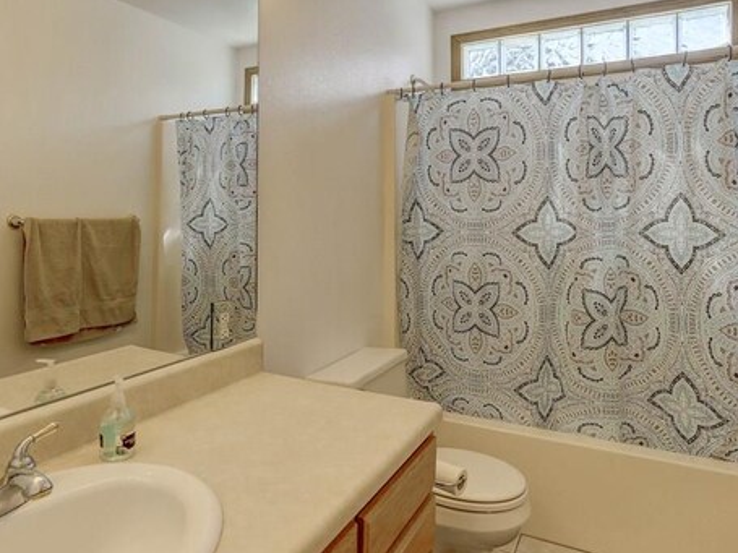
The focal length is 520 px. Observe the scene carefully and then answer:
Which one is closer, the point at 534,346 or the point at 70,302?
the point at 70,302

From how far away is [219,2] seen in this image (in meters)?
1.38

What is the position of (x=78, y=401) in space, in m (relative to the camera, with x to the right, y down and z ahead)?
(-0.59, 0.25, 1.00)

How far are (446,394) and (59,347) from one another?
1618mm

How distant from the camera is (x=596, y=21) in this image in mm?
2623

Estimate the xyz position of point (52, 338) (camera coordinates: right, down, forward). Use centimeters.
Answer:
(-66, 13, 102)

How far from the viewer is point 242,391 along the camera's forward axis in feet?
4.50

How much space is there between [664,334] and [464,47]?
1801 mm

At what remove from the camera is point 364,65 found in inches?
83.5

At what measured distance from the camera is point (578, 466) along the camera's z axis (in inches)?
79.4

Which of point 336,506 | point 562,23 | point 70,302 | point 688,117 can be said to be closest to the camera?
point 336,506

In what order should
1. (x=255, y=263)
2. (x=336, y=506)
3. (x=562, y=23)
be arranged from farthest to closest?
(x=562, y=23) > (x=255, y=263) > (x=336, y=506)

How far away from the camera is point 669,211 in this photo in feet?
6.31

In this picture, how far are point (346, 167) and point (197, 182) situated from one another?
77 cm

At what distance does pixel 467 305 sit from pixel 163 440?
1.44m

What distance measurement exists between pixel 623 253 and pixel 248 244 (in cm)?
136

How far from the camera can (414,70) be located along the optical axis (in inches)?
103

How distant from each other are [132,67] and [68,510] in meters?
0.94

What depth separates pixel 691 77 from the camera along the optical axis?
188 centimetres

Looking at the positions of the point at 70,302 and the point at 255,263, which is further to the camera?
the point at 255,263

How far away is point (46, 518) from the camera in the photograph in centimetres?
75

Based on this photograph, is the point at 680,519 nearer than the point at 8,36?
No

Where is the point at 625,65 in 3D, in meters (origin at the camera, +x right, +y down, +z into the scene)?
(0.91, -0.75, 1.93)
